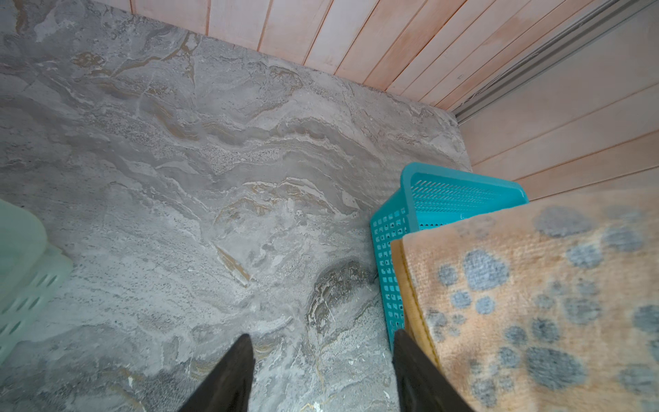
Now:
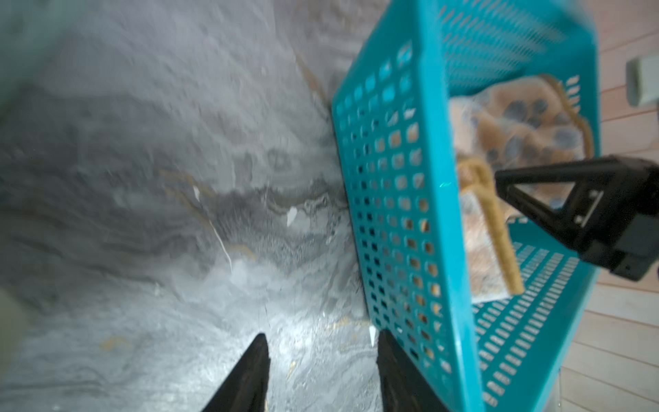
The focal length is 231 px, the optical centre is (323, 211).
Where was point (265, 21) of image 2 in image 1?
[192, 236]
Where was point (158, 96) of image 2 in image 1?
[108, 317]
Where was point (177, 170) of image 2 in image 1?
[117, 367]
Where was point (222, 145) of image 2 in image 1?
[154, 336]
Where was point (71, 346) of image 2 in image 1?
out of view
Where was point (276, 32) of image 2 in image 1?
[201, 239]
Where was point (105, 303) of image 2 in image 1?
out of view
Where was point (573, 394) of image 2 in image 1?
out of view
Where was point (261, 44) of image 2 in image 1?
[188, 253]
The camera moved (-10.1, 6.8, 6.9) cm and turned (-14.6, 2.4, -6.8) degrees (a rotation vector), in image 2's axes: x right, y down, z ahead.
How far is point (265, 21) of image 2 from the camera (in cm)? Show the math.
In image 1: (192, 236)
Lens distortion: small, but non-square pixels can throw off triangulation
Depth ~ 15.6 cm
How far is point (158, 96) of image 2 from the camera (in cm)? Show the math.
In image 1: (108, 317)
Lens distortion: small, but non-square pixels can throw off triangulation
Depth ~ 12.4 cm
